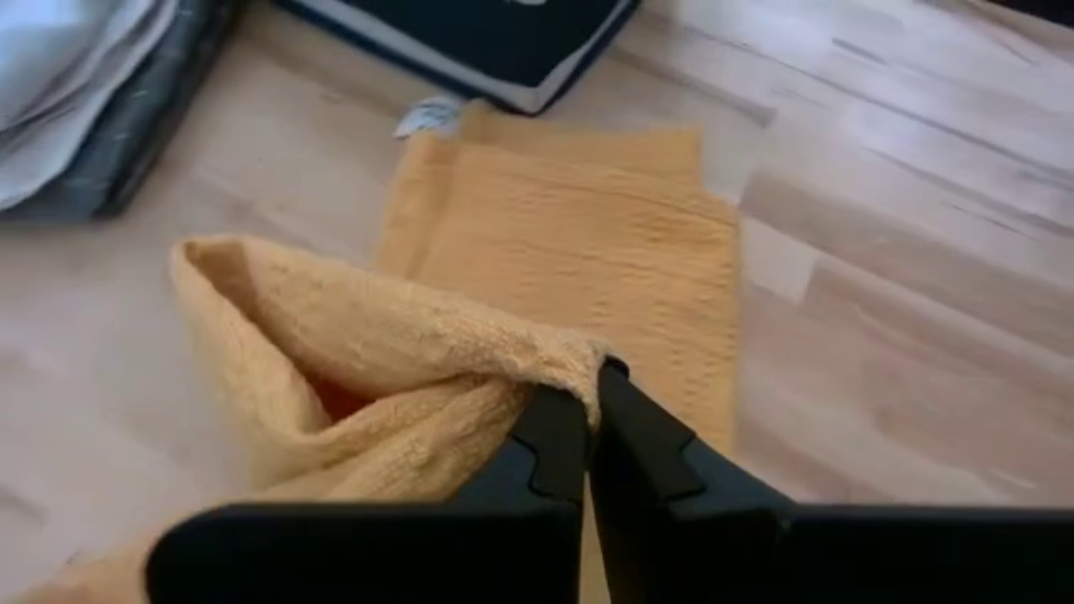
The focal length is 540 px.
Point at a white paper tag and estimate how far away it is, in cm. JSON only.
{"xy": [433, 111], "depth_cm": 34.3}
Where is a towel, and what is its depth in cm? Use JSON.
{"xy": [415, 413], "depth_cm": 11.7}
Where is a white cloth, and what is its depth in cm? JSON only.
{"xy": [42, 140], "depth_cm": 28.2}
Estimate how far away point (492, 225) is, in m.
0.302
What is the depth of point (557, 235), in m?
0.299
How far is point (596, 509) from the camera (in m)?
0.093
